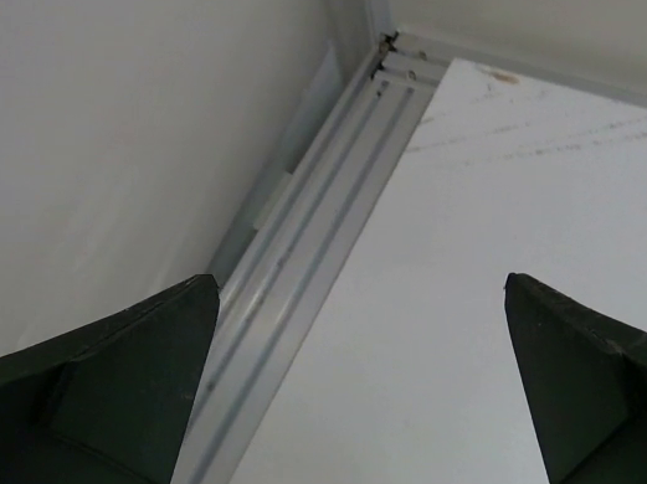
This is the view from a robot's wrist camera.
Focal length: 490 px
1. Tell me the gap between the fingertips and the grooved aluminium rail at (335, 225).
The gap between the jaw tips and the grooved aluminium rail at (335, 225) is about 12.3 inches.
